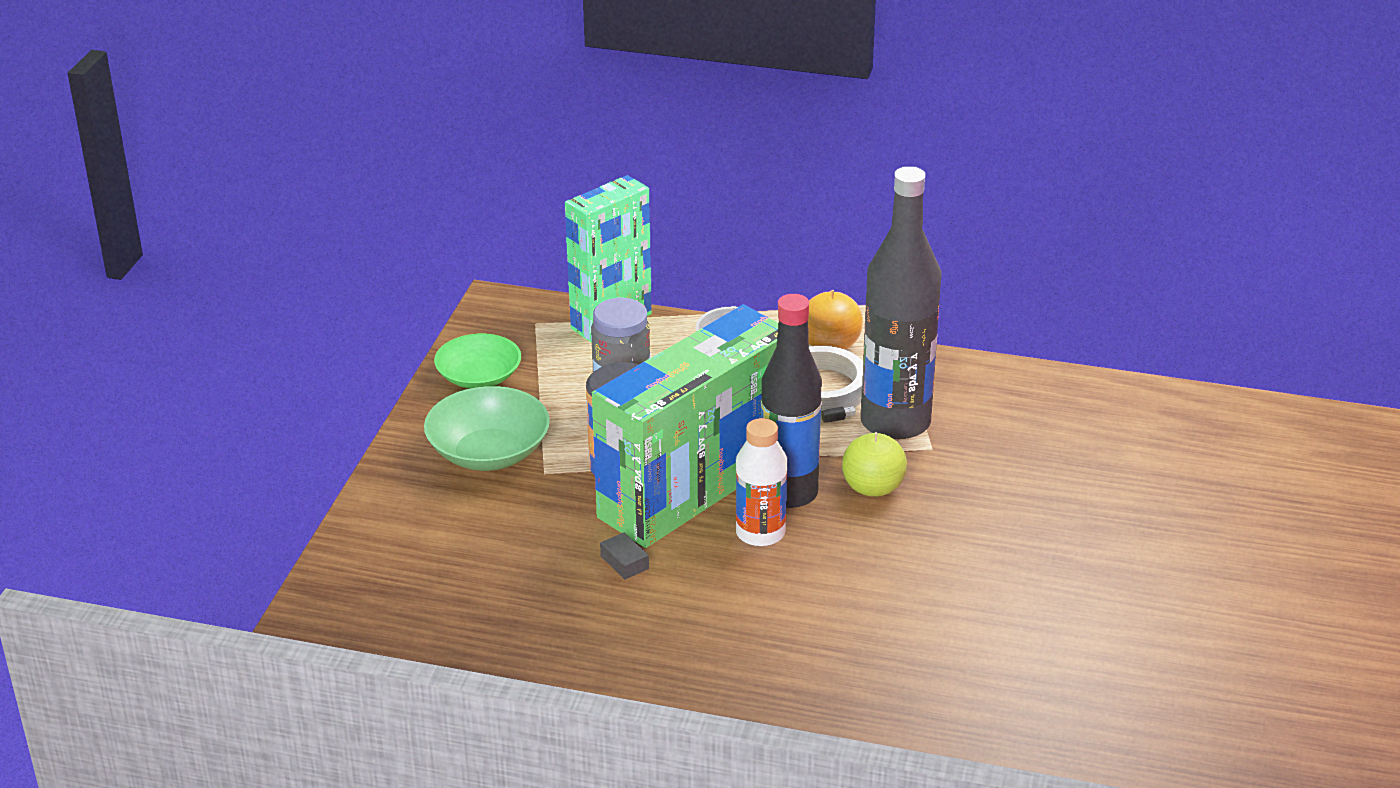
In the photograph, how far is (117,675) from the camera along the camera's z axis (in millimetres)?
1654

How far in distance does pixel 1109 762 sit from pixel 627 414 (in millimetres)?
554

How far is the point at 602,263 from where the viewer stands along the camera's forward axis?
8.024 ft

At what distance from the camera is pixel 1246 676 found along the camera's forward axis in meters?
2.049

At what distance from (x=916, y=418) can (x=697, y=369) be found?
284 mm

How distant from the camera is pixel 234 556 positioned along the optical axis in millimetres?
3650

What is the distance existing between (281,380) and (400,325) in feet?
0.876

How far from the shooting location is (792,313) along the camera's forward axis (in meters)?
2.132

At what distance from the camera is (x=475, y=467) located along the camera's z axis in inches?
89.46

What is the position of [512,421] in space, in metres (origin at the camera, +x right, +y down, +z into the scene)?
(-0.200, 0.029, 2.357)

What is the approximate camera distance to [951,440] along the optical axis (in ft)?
7.693

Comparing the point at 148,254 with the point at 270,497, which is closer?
the point at 270,497

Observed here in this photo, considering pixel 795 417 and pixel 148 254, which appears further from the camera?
pixel 148 254

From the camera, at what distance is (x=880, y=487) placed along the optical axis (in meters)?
2.237

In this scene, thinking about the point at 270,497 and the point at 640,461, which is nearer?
the point at 640,461

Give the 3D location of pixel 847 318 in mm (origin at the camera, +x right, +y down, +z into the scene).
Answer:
(162, -83, 2436)

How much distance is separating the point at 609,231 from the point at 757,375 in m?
0.309
